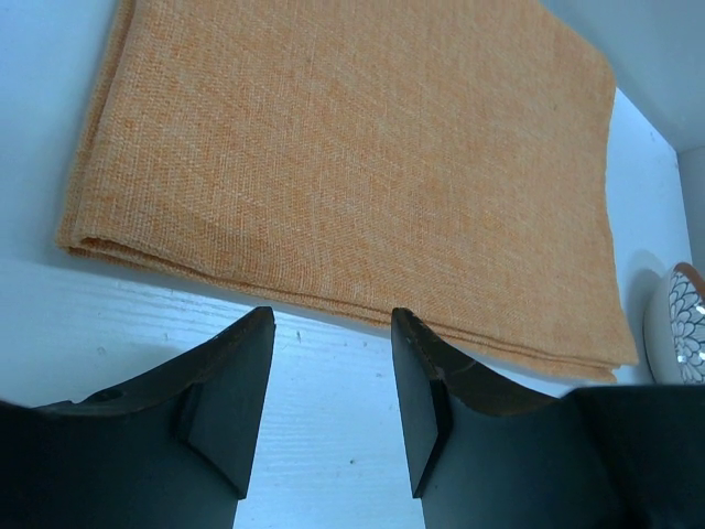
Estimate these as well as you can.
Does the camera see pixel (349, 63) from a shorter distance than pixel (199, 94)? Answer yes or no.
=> No
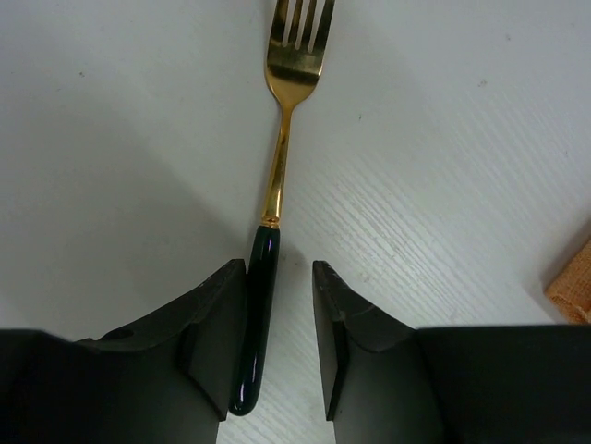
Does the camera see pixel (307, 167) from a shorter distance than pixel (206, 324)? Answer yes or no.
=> No
